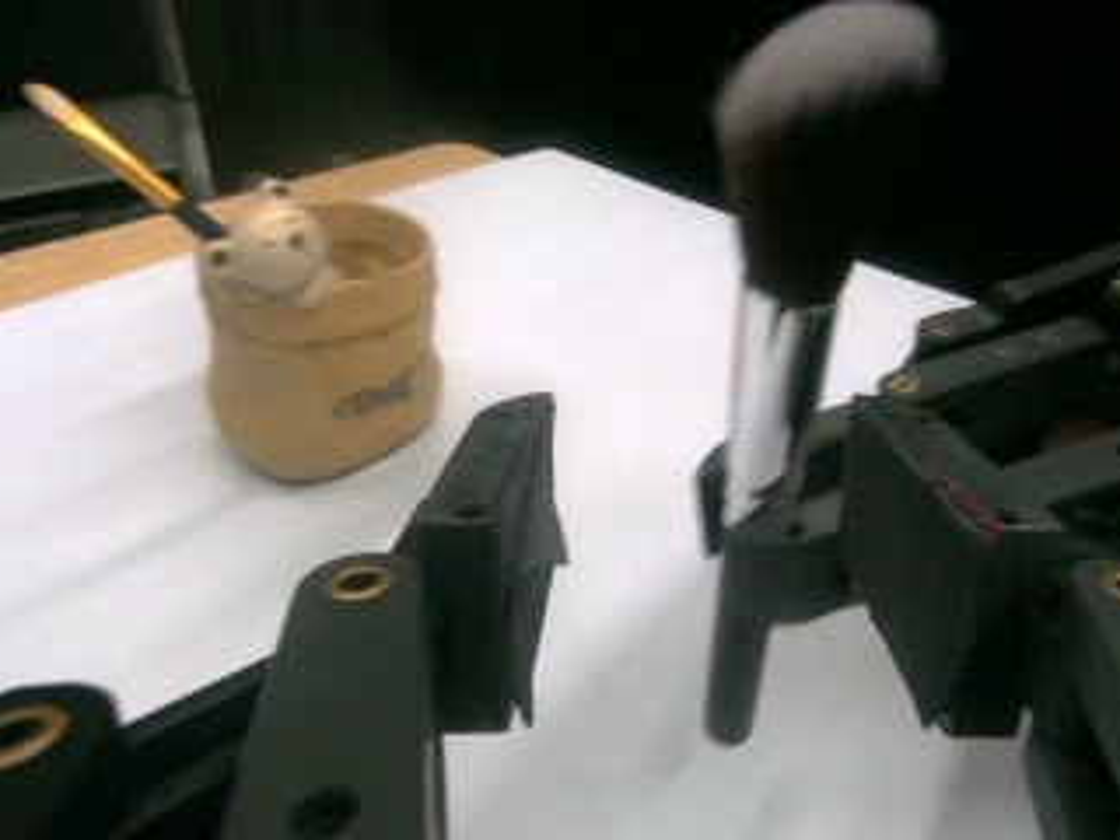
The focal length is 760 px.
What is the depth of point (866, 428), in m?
0.098
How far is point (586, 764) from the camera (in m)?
0.207
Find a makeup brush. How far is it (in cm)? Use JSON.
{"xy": [71, 120], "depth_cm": 21.5}
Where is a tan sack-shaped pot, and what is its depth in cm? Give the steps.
Pixel: (323, 365)
Opposite edges: (213, 333), (433, 325)
Apparent span = √((433 − 213)² + (333 − 325)²) = 220 px
Physical span ≈ 7.2 cm
Depth = focal length × physical span / apparent span = 760 × 7.2 / 220 = 24.9 cm
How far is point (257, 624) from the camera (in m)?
0.227
